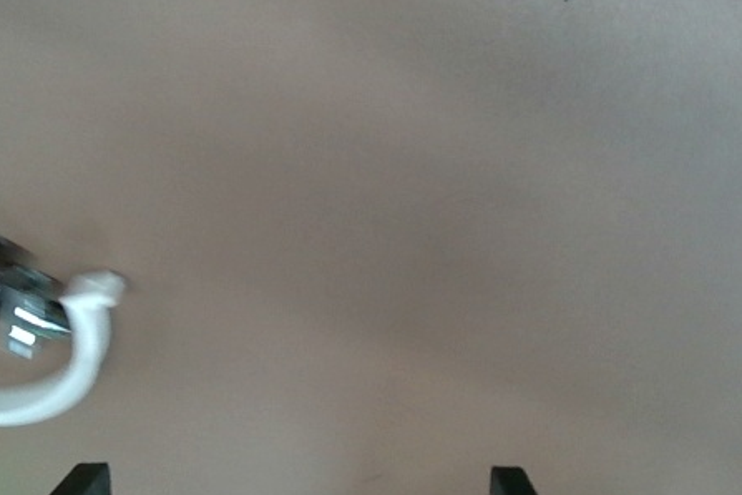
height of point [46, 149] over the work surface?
About 0.0 centimeters
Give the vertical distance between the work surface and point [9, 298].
About 1.7 centimeters
